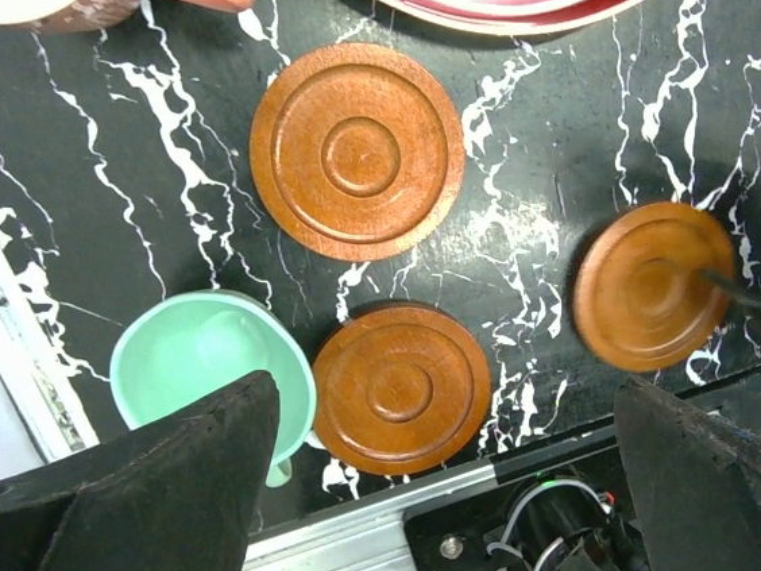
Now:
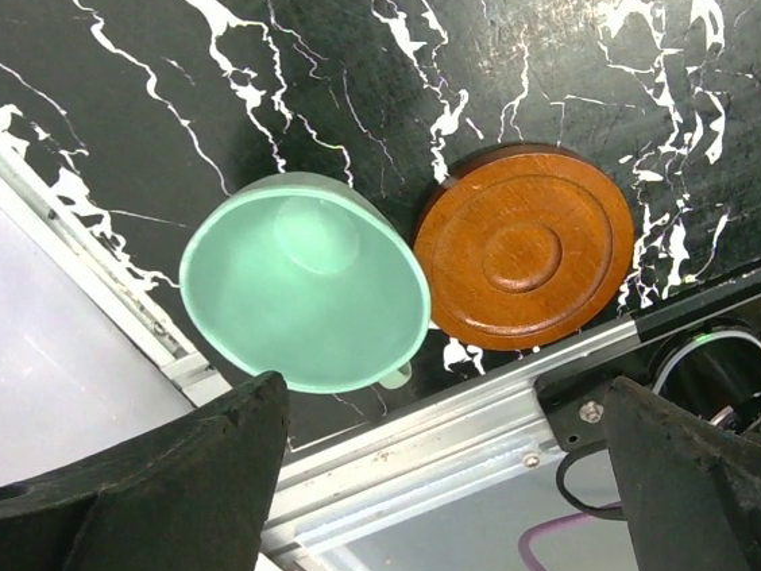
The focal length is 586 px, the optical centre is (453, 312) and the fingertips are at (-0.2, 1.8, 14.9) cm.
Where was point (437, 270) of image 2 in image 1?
[328, 393]
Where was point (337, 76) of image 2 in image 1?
[274, 230]
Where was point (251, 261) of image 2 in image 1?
[171, 359]
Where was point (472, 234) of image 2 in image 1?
[361, 366]
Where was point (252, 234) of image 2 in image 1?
[178, 337]
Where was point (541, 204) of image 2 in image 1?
[418, 349]
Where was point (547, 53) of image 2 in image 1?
[431, 238]
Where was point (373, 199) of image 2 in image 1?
[284, 326]
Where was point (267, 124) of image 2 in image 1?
[212, 256]
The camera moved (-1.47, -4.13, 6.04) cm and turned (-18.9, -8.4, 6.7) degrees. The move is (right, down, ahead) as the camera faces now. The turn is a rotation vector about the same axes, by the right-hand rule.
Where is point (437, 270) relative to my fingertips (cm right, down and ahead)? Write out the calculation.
In image 1: (328, 393)
Lens distortion: small
Corrected for the turn = (328, 393) rotated by (18.9, 8.4, -6.7) degrees = (415, 207)
Parallax in y = 207 - 270 = -63 px
Pixels from centre = 207 - 312 = -105 px
Depth = (focal length * move down - pixels from centre * move ahead) / parallax = (586 * (-4.13) - (-105) * 6.04) / (-63) = (-2420.18 - (-634.2)) / (-63) = -1785.98 / (-63) = 28.3 cm
Right of the camera = (x - centre x) * depth / focal length = (437 - 453) * 28.3 / 586 = -0.8 cm
Down from the camera = (y - centre y) * depth / focal length = (270 - 312) * 28.3 / 586 = -2.0 cm
From the fingertips = (right, down, depth) - fingertips = (-0.8, -2.0, 28.3) - (-0.2, 1.8, 14.9) = (-0.6, -3.8, 13.4) cm
Is that point where the fingertips would close? no
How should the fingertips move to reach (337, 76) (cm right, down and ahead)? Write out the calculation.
In image 1: (274, 230)
Lens distortion: small
Corrected for the turn = (274, 230) rotated by (18.9, 8.4, -6.7) degrees = (331, 42)
Parallax in y = 42 - 76 = -34 px
Pixels from centre = 42 - 312 = -270 px
Depth = (focal length * move down - pixels from centre * move ahead) / parallax = (586 * (-4.13) - (-270) * 6.04) / (-34) = (-2420.18 - (-1630.8)) / (-34) = -789.38 / (-34) = 23.2 cm
Right of the camera = (x - centre x) * depth / focal length = (337 - 453) * 23.2 / 586 = -4.6 cm
Down from the camera = (y - centre y) * depth / focal length = (76 - 312) * 23.2 / 586 = -9.3 cm
From the fingertips = (right, down, depth) - fingertips = (-4.6, -9.3, 23.2) - (-0.2, 1.8, 14.9) = (-4.4, -11.1, 8.3) cm
Is that point where the fingertips would close? no
